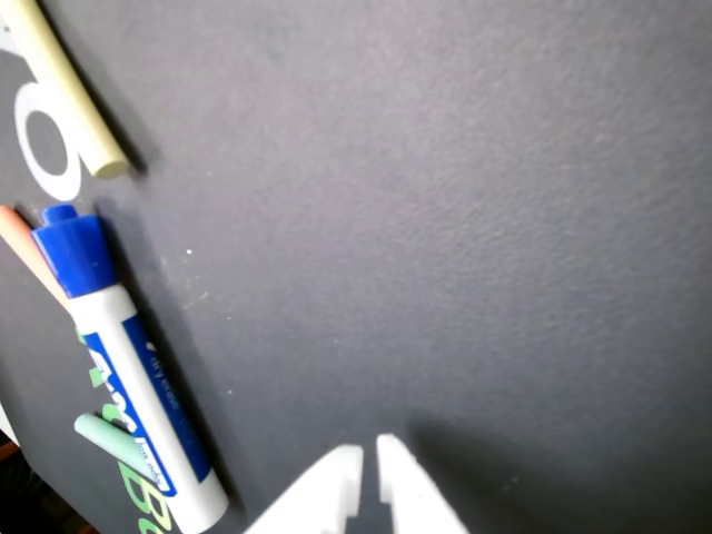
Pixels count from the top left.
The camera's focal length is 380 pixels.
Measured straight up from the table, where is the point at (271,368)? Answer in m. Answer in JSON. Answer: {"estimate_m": 0.000}
